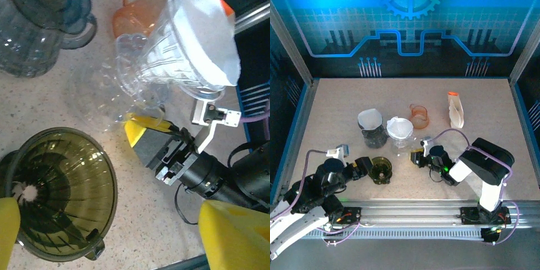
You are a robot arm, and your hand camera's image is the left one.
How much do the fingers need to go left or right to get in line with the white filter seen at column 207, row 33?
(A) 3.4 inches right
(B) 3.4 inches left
(A)
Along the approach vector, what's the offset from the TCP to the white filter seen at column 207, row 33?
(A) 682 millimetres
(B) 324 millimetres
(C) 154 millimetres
(C)
